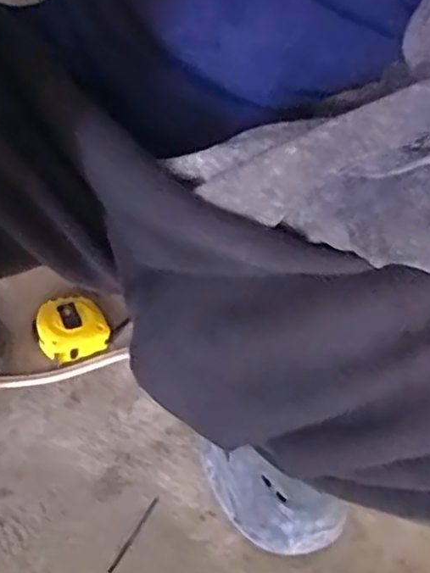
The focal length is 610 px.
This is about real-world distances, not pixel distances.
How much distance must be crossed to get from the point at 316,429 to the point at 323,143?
107 millimetres

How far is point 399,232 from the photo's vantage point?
0.645 ft

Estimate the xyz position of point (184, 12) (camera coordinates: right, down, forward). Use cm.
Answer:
(-1.4, -11.6, 27.1)

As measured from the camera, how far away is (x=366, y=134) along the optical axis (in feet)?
0.681

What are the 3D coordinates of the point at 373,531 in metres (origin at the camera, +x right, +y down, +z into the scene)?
(0.131, 0.208, 0.529)

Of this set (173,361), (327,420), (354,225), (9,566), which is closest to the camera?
(354,225)

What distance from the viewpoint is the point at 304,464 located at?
268 millimetres

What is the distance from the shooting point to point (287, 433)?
255 mm

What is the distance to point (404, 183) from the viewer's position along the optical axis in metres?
0.199

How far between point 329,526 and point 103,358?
247 millimetres

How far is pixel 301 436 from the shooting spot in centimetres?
25.2

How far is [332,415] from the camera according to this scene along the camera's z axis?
0.235 m

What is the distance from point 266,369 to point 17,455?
0.343m

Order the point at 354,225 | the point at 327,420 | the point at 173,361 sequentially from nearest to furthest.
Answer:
the point at 354,225 < the point at 327,420 < the point at 173,361

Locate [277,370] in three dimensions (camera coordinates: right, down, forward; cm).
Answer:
(2.4, 3.4, 24.8)

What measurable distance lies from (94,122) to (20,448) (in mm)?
351

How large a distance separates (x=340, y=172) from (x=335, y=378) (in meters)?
0.072

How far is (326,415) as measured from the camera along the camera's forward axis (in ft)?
0.780

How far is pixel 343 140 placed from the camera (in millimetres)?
210

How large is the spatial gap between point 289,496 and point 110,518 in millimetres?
146

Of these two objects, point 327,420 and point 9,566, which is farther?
point 9,566

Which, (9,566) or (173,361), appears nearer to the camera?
(173,361)
